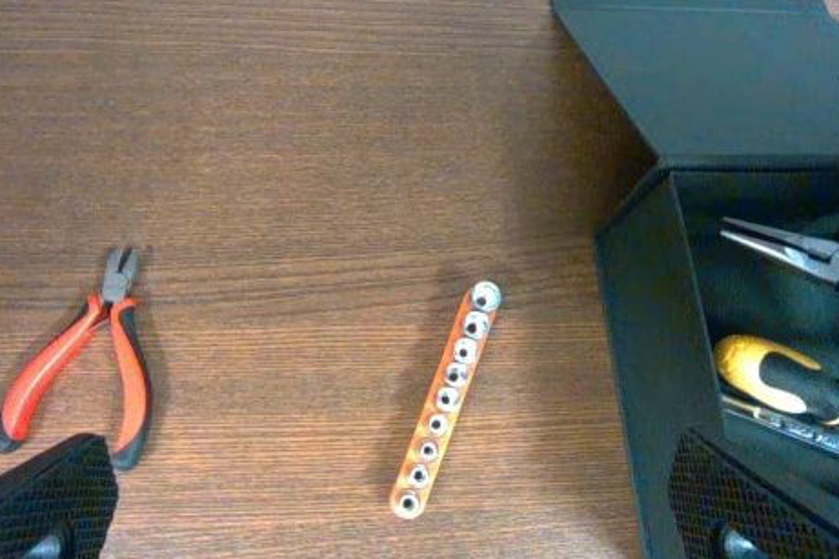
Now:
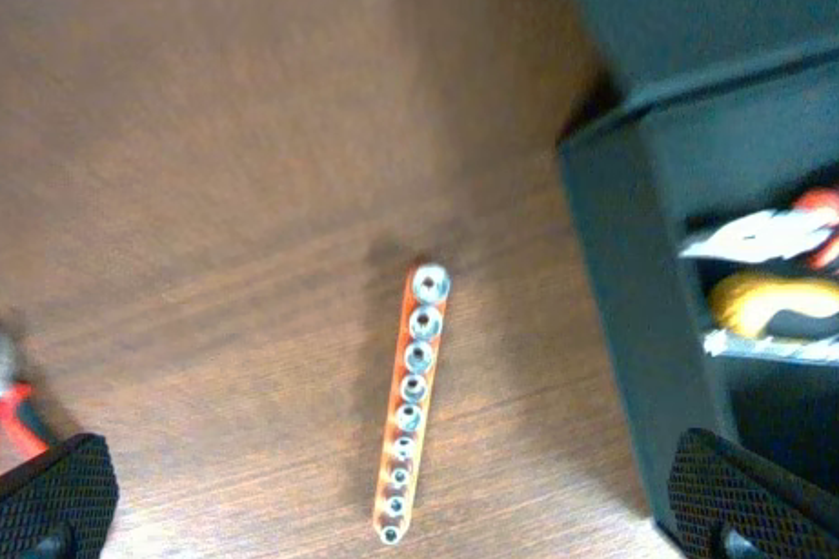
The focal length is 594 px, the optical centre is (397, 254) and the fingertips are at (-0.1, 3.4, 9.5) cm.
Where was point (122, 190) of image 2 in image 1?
[262, 181]
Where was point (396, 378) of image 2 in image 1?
[442, 365]
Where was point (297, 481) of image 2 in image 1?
[330, 449]
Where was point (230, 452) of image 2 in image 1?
[280, 407]
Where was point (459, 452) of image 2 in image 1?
[478, 460]
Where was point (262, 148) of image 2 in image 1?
[376, 181]
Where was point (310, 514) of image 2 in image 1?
[333, 484]
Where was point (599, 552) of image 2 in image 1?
out of view
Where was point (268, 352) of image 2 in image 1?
[337, 331]
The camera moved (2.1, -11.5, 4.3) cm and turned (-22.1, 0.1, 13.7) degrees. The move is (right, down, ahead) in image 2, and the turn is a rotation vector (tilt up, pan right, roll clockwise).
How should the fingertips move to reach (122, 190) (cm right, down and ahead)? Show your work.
In image 1: (262, 181)
Lens distortion: small
Without the rotation = (262, 181) rotated by (22.1, -0.1, -13.7) degrees = (199, -33)
Disparity in y = -33 - 190 = -223 px
Pixels from centre = -33 - 254 = -287 px
Depth = (focal length * move down - pixels from centre * move ahead) / disparity = (594 * (-11.5) - (-287) * 4.3) / (-223) = (-6831 - (-1234.1)) / (-223) = -5596.9 / (-223) = 25.1 cm
Right of the camera = (x - centre x) * depth / focal length = (122 - 397) * 25.1 / 594 = -11.6 cm
Down from the camera = (y - centre y) * depth / focal length = (190 - 254) * 25.1 / 594 = -2.7 cm
Offset = (right, down, depth) - fingertips = (-11.6, -2.7, 25.1) - (-0.1, 3.4, 9.5) = (-11.5, -6.1, 15.6) cm
Is that point where the fingertips would close? no
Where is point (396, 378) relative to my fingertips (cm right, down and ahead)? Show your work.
In image 1: (442, 365)
Lens distortion: small
Without the rotation = (442, 365) rotated by (22.1, -0.1, -13.7) degrees = (439, 121)
Disparity in y = 121 - 378 = -257 px
Pixels from centre = 121 - 254 = -133 px
Depth = (focal length * move down - pixels from centre * move ahead) / disparity = (594 * (-11.5) - (-133) * 4.3) / (-257) = (-6831 - (-571.9)) / (-257) = -6259.1 / (-257) = 24.4 cm
Right of the camera = (x - centre x) * depth / focal length = (396 - 397) * 24.4 / 594 = 0.0 cm
Down from the camera = (y - centre y) * depth / focal length = (378 - 254) * 24.4 / 594 = 5.1 cm
Offset = (right, down, depth) - fingertips = (0.0, 5.1, 24.4) - (-0.1, 3.4, 9.5) = (0.1, 1.7, 14.9) cm
Is that point where the fingertips would close? no
